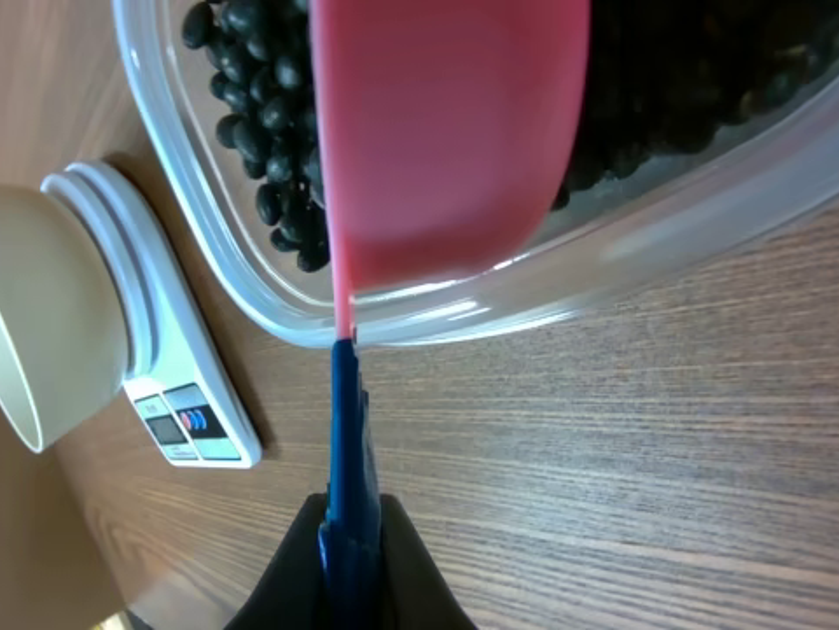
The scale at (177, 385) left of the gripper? Yes
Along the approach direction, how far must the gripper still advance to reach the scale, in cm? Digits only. 23.5
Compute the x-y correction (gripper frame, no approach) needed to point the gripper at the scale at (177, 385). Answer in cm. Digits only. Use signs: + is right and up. (-11.5, -11.9)
